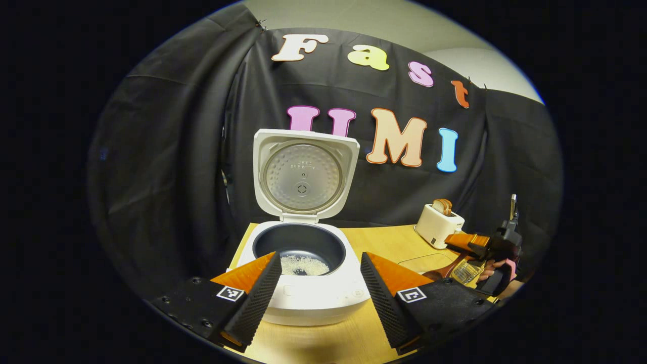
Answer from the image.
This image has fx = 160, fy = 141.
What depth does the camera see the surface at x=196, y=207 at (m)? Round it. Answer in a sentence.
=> In camera coordinates, the surface at x=196, y=207 has a depth of 0.50 m.
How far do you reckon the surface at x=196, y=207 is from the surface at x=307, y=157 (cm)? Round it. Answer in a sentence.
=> From the surface at x=196, y=207 to the surface at x=307, y=157 it is 53 cm.
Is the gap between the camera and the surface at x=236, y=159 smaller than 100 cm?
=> Yes
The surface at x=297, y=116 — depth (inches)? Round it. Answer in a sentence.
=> Looking through the camera, the surface at x=297, y=116 is about 28 in away.
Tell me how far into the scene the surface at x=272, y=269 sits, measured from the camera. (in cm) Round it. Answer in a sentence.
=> The surface at x=272, y=269 sits 11 cm from the camera.
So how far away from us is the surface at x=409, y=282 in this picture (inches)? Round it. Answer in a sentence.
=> From where the picture was taken, the surface at x=409, y=282 is about 3 in away.
